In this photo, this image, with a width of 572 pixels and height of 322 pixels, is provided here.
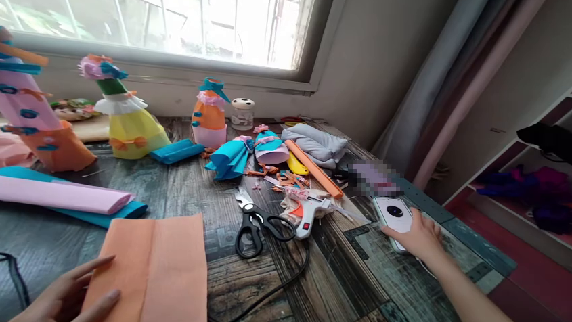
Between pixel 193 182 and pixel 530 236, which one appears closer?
pixel 193 182

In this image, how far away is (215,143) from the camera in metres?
0.588

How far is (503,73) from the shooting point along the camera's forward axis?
0.738m

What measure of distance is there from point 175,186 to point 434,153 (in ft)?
3.091

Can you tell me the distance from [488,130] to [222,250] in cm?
129.2

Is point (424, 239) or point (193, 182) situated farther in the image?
point (193, 182)

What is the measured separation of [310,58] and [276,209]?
0.679 m

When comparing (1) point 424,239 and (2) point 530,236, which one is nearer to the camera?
(1) point 424,239

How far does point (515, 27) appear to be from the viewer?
0.507m

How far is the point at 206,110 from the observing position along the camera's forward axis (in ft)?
1.767

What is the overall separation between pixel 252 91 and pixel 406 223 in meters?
0.715

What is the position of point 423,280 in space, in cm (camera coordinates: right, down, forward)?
(22.7, 26.0, 33.7)

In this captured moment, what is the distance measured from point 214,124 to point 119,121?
6.78 inches

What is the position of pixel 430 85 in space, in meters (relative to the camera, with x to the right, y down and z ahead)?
(0.544, -0.381, 0.689)

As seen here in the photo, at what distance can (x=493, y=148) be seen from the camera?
0.895m

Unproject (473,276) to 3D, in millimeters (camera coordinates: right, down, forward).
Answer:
(331, 271, 347)

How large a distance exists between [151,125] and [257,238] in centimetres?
39.2

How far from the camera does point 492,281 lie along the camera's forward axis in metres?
0.342

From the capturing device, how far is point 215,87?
19.56 inches

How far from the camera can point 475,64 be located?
0.605 metres

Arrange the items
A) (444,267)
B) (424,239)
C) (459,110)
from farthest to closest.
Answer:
(459,110) > (424,239) > (444,267)

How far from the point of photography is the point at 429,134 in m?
0.816

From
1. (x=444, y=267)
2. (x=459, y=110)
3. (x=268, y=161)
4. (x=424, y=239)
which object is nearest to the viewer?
(x=444, y=267)
